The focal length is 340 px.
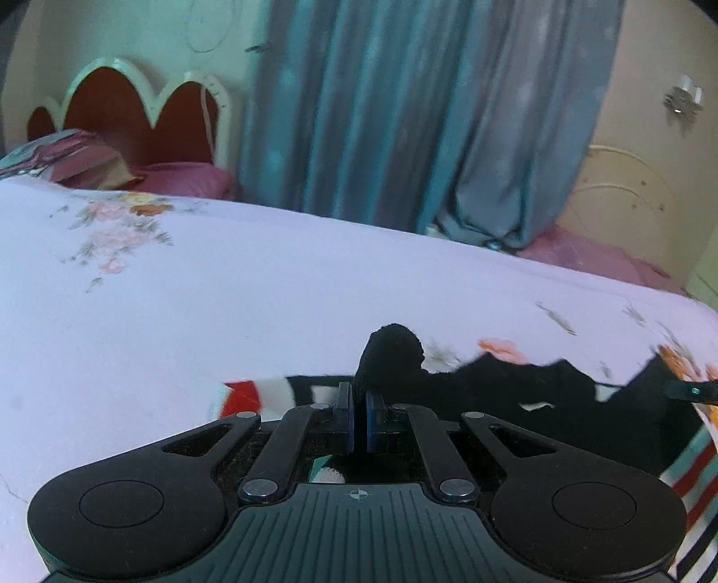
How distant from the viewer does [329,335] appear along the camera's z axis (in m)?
0.260

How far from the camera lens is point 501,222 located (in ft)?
4.405

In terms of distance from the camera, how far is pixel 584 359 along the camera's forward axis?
29.9 cm

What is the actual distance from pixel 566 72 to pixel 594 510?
1.657 metres

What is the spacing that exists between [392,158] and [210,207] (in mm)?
1053

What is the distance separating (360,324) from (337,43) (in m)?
1.275

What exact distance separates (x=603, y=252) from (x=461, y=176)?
892mm

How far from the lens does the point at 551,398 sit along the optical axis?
0.796 feet

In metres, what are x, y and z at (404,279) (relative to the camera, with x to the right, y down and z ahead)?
(0.044, -0.031, 0.344)

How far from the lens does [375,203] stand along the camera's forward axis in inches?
54.18

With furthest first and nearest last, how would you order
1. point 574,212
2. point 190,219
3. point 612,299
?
1. point 574,212
2. point 612,299
3. point 190,219

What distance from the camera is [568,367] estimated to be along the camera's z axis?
0.272 m

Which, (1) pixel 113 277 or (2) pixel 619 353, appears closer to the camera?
(1) pixel 113 277

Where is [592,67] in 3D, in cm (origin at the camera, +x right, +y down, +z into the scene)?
(104.0, -109.4, 93.5)

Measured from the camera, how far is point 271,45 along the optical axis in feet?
3.237

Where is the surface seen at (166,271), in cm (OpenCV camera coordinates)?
(-18.2, -3.6, 27.5)

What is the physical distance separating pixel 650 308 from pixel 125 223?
825 mm

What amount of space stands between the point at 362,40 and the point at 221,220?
1154mm

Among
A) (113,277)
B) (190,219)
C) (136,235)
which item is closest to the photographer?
(113,277)

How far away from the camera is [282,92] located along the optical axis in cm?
110.7

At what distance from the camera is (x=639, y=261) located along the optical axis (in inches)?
59.72

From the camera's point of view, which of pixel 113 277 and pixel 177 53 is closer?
pixel 113 277

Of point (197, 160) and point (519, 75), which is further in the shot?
point (197, 160)
